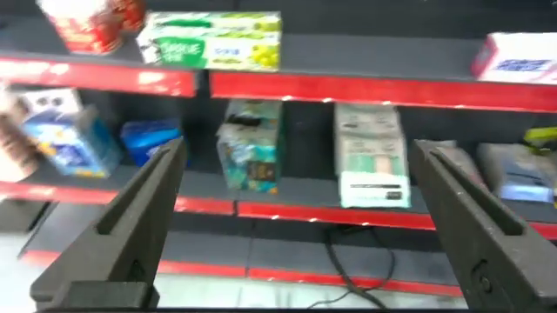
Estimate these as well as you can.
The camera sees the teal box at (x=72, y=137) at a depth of 27.9 in.
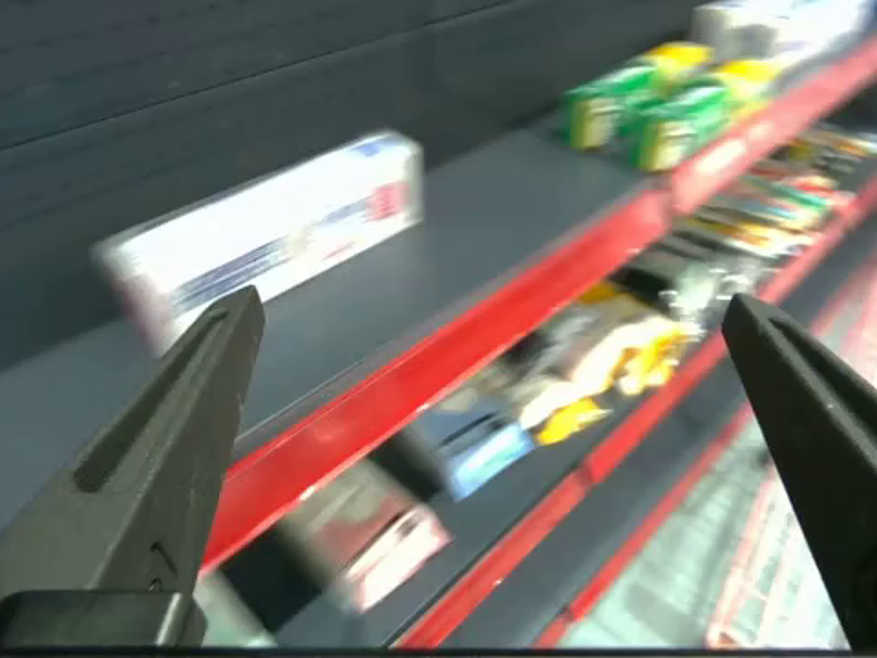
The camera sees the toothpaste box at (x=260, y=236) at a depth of 14.1 in.
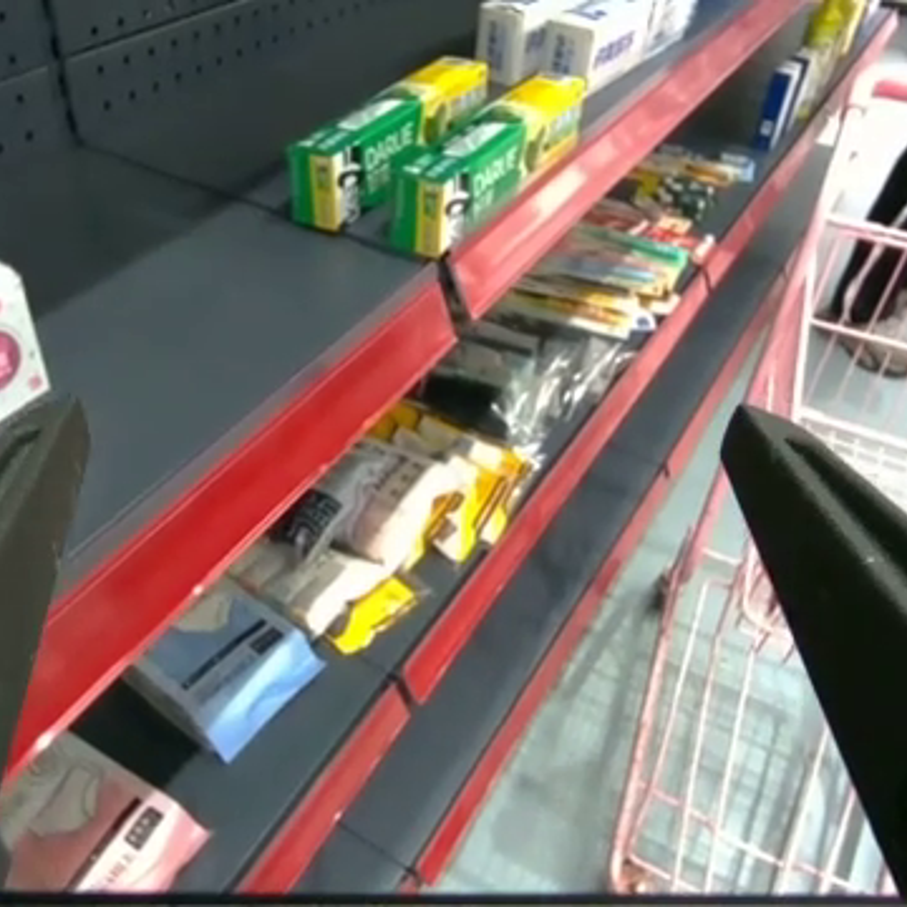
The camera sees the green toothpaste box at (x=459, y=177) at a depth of 17.4 in.
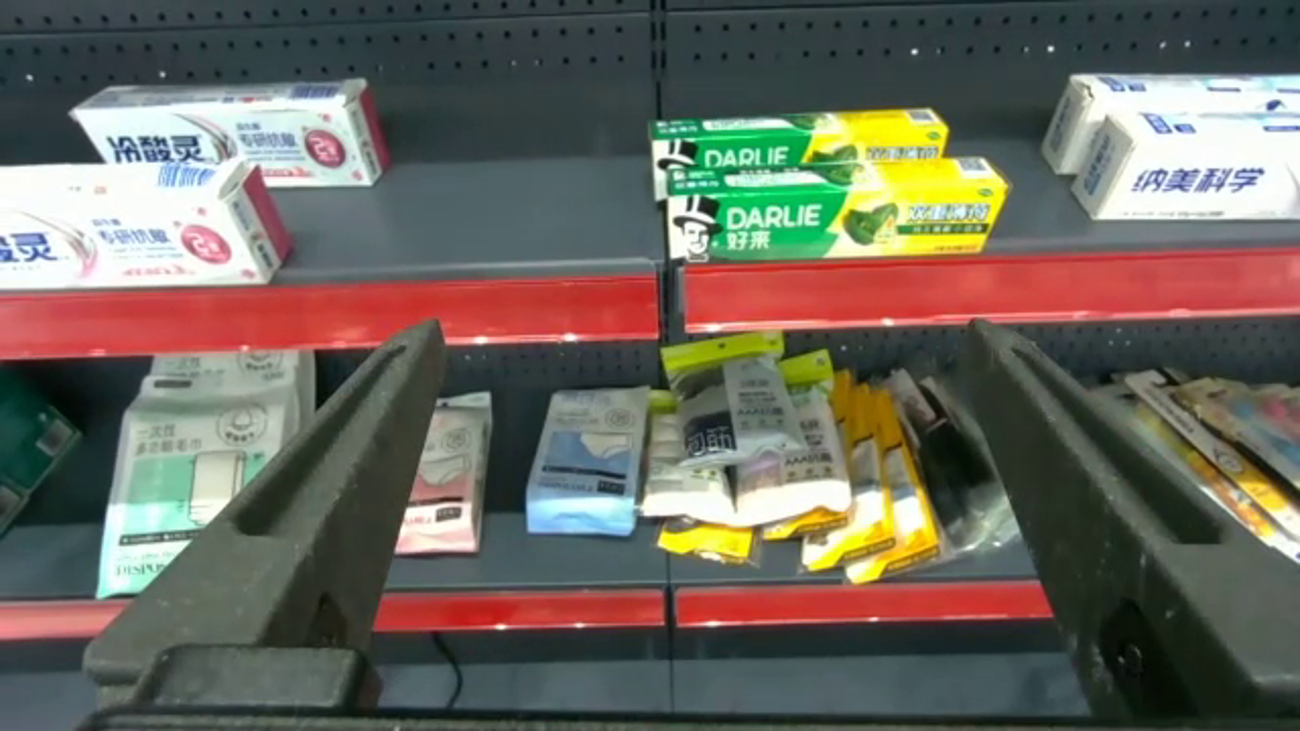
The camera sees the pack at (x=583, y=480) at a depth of 29.6 in.
